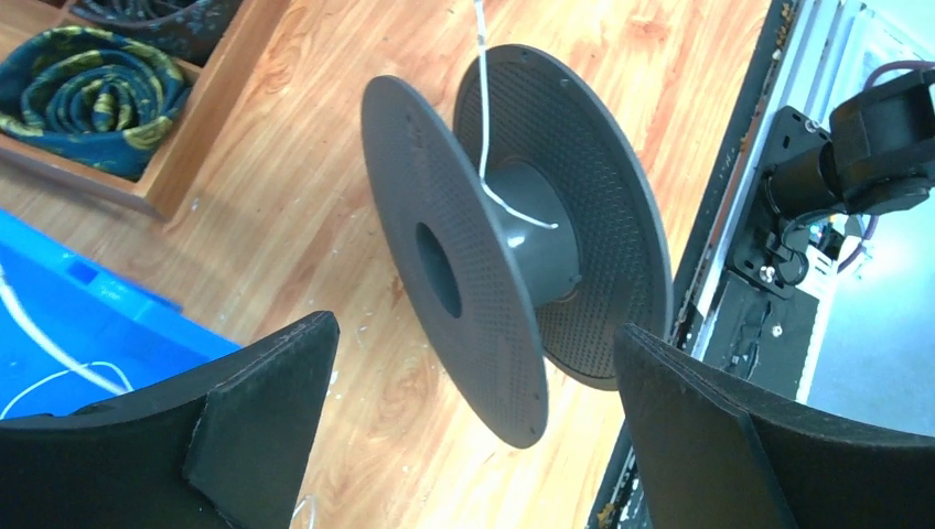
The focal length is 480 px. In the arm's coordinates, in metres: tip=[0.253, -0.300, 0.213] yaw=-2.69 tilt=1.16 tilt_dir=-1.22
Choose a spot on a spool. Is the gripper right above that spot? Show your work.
Spool: pixel (524, 291)
Going straight down, the gripper lands at: (410, 368)
Error right in the picture ~ 0.019 m
Error up in the picture ~ 0.014 m
Picture right, in the arm's axes = (cos(yaw), sin(yaw)) = (cos(-2.69), sin(-2.69)) = (-0.900, -0.436)
Picture up, in the arm's axes = (-sin(yaw), cos(yaw)) = (0.436, -0.900)
Move = error right * picture right + error up * picture up = 0.019 * (-0.900, -0.436) + 0.014 * (0.436, -0.900) = (-0.011, -0.021) m
New position = tip + move = (0.253, -0.300) + (-0.011, -0.021) = (0.242, -0.321) m
Length of the move = sqrt((-0.011)**2 + (-0.021)**2) = 0.024 m
Lined up (within 0.02 m)? 0.024 >= 0.02, so no
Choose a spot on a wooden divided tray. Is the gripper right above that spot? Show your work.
Wooden divided tray: pixel (153, 195)
Going straight down, the gripper lands at: (410, 368)
Error right in the picture ~ -0.164 m
Error up in the picture ~ 0.093 m
Picture right, in the arm's axes = (cos(yaw), sin(yaw)) = (cos(-2.69), sin(-2.69)) = (-0.900, -0.436)
Picture up, in the arm's axes = (-sin(yaw), cos(yaw)) = (0.436, -0.900)
Move = error right * picture right + error up * picture up = -0.164 * (-0.900, -0.436) + 0.093 * (0.436, -0.900) = (0.188, -0.012) m
New position = tip + move = (0.253, -0.300) + (0.188, -0.012) = (0.441, -0.312) m
Length of the move = sqrt(0.188**2 + (-0.012)**2) = 0.188 m
Lined up (within 0.02 m)? 0.188 >= 0.02, so no
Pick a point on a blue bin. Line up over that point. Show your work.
Blue bin: pixel (118, 336)
Going straight down, the gripper lands at: (410, 368)
Error right in the picture ~ -0.183 m
Error up in the picture ~ 0.012 m
Picture right, in the arm's axes = (cos(yaw), sin(yaw)) = (cos(-2.69), sin(-2.69)) = (-0.900, -0.436)
Picture up, in the arm's axes = (-sin(yaw), cos(yaw)) = (0.436, -0.900)
Move = error right * picture right + error up * picture up = -0.183 * (-0.900, -0.436) + 0.012 * (0.436, -0.900) = (0.170, 0.069) m
New position = tip + move = (0.253, -0.300) + (0.170, 0.069) = (0.423, -0.231) m
Length of the move = sqrt(0.170**2 + 0.069**2) = 0.183 m
Lined up before moving (within 0.02 m)? 0.183 >= 0.02, so no
